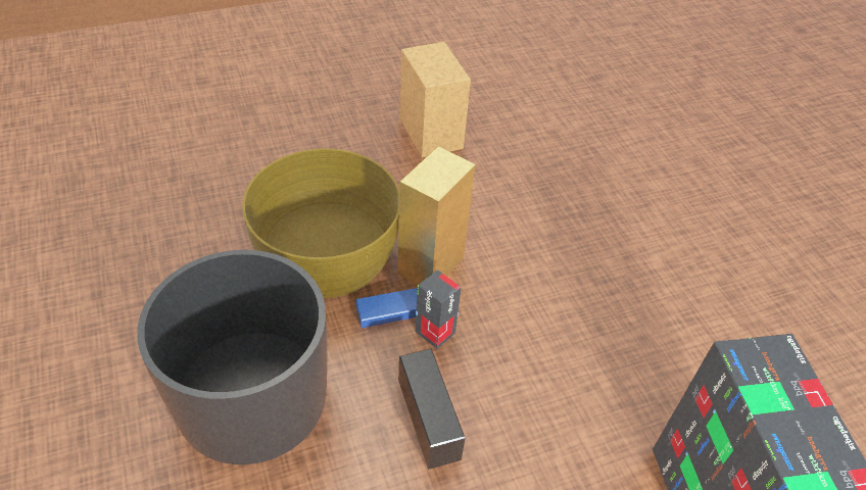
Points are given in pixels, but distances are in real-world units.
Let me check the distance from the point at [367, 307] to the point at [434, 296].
About 2.8 in.
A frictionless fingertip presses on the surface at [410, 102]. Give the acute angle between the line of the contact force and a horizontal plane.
About 0°.
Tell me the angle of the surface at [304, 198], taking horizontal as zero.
About 71°.
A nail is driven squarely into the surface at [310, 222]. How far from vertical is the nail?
About 0°.
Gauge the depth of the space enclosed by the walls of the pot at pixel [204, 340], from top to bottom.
About 3.3 in.
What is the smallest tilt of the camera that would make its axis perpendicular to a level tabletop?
About 42°.
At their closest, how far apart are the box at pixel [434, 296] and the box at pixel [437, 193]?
About 0.9 in.
